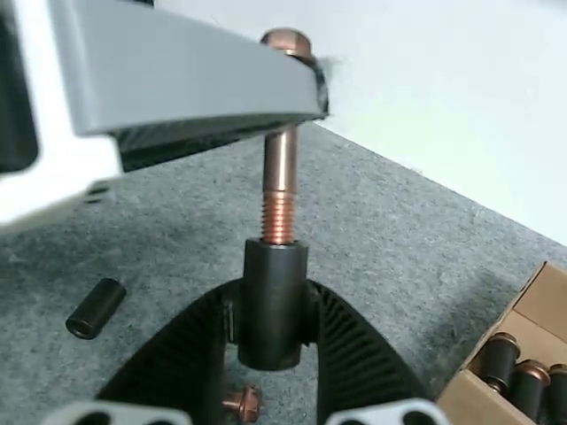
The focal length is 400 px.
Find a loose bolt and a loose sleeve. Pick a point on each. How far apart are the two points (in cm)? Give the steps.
Loose bolt: pixel (242, 402), depth ≈ 20.1 cm
Loose sleeve: pixel (96, 308), depth ≈ 22.8 cm
Gap across the image ≈ 9.6 cm
Depth gap = 22.8 − 20.1 = 2.7 cm
Distance = √(gap across the image² + depth gap²) = √(9.6² + 2.7²) = 10.0 cm
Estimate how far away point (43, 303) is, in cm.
23.8
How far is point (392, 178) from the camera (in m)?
0.461
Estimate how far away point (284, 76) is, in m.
0.095
